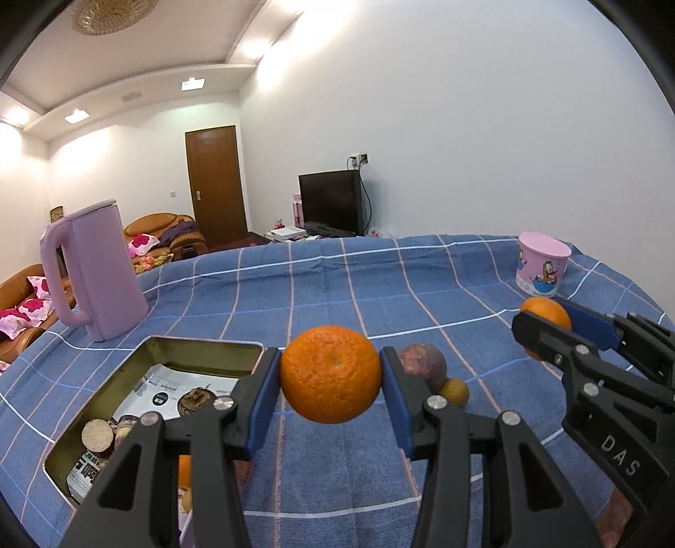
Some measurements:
### At what distance from the camera does point column 401, row 129 appear?
1.24 m

### Give the depth of point column 230, row 131 relative to the camera.
3.56 m

### Given point column 411, row 210 and point column 188, row 202, return the one closer to the camera.
Point column 411, row 210

